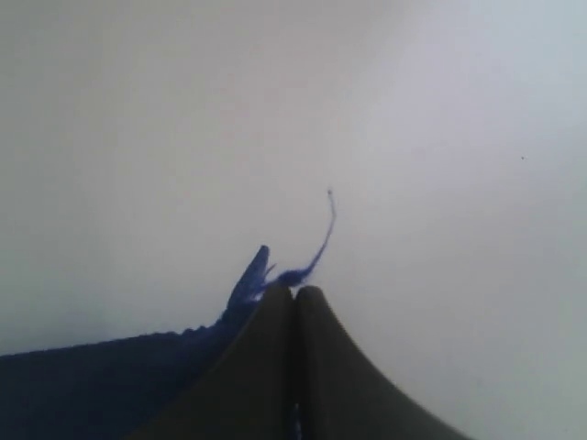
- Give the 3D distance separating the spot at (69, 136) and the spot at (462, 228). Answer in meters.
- 0.198 meters.
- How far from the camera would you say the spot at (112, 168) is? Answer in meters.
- 0.215 meters.
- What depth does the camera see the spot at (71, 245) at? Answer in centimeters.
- 19.8 centimeters.
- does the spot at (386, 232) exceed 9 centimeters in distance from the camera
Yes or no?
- Yes.
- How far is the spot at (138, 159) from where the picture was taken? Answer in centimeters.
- 21.8 centimeters.
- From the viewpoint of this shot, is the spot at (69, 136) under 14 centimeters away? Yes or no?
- No.
